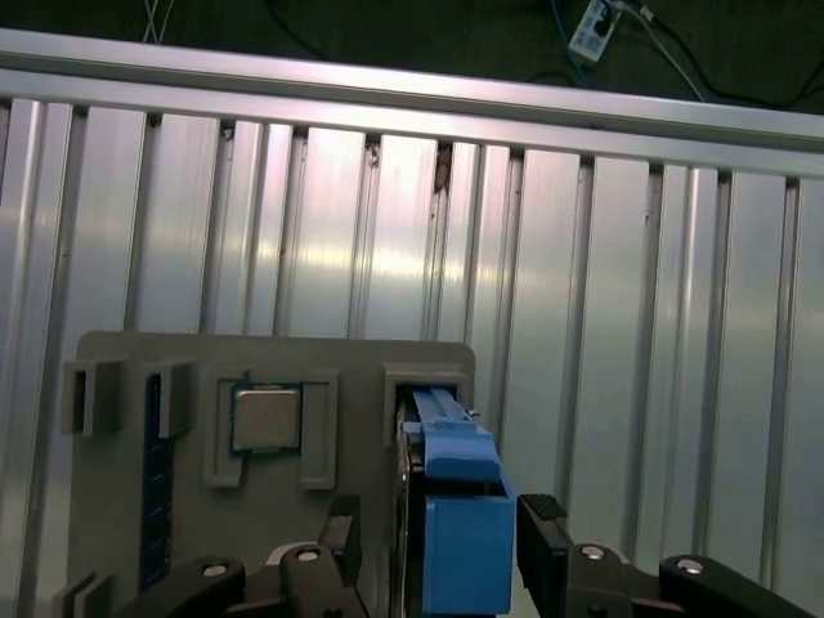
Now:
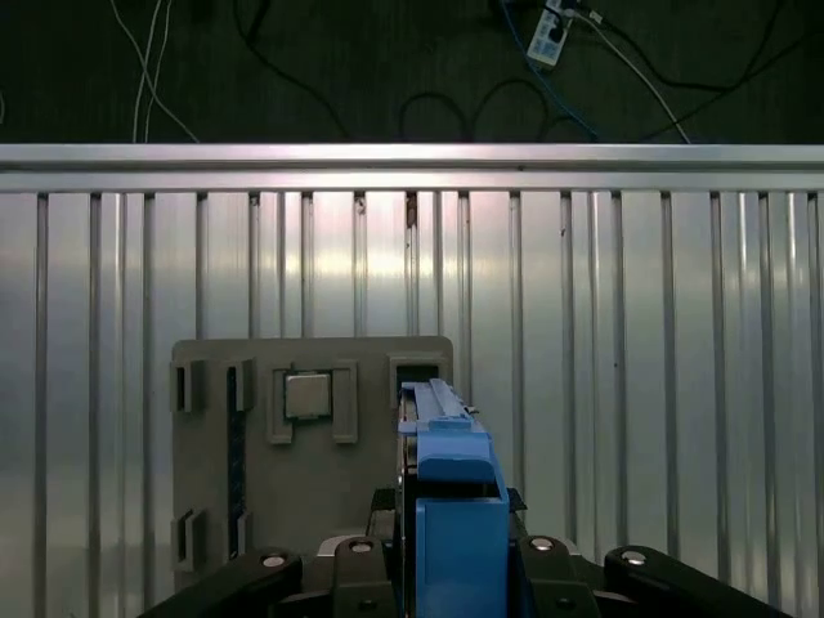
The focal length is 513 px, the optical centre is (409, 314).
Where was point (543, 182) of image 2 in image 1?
[627, 147]
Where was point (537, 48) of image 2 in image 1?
[580, 40]
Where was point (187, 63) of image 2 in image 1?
[197, 18]
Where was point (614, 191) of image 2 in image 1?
[723, 170]
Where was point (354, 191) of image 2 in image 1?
[367, 133]
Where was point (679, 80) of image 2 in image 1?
[730, 91]
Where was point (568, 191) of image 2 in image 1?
[660, 163]
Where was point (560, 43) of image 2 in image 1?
[605, 37]
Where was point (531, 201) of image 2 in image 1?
[608, 172]
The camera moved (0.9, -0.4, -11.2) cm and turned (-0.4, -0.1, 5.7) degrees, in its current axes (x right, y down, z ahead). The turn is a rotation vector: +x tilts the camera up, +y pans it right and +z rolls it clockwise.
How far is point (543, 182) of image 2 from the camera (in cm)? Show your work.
Same point in image 1: (627, 147)
Lens distortion: small
Without the rotation = (627, 147) rotated by (0.4, 0.1, -5.7) degrees = (611, 122)
Parallax in x = 611 - 543 = 68 px
Pixels from centre = 611 - 409 = 202 px
Depth = (focal length * move right - pixels from centre * move ahead) / parallax = (513 * 0.9 - 202 * (-11.2)) / 68 = (461.7 - (-2262.4)) / 68 = 2724.1 / 68 = 40.1 cm
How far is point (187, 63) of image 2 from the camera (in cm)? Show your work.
Same point in image 1: (197, 18)
Lens distortion: small
Without the rotation = (197, 18) rotated by (0.4, 0.1, -5.7) degrees = (169, 36)
Parallax in y = 36 - 63 = -27 px
Pixels from centre = 36 - 314 = -278 px
Depth = (focal length * move down - pixels from centre * move ahead) / parallax = (513 * (-0.4) - (-278) * (-11.2)) / (-27) = (-205.2 - 3113.6) / (-27) = -3318.8 / (-27) = 122.9 cm
